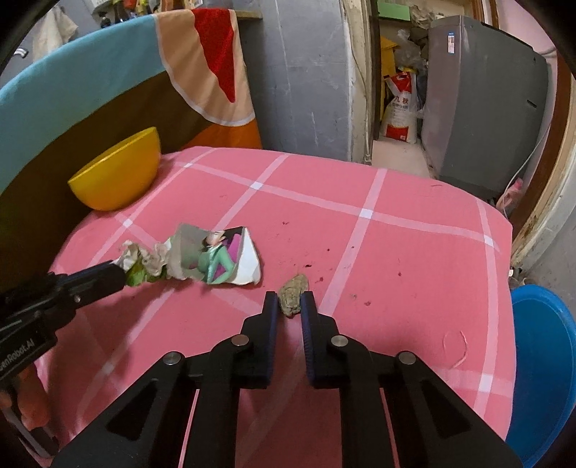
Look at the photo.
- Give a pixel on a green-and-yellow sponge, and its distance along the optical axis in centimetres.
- not in this picture
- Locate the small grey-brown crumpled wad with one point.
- (x=293, y=293)
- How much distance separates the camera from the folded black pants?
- no folded black pants in view
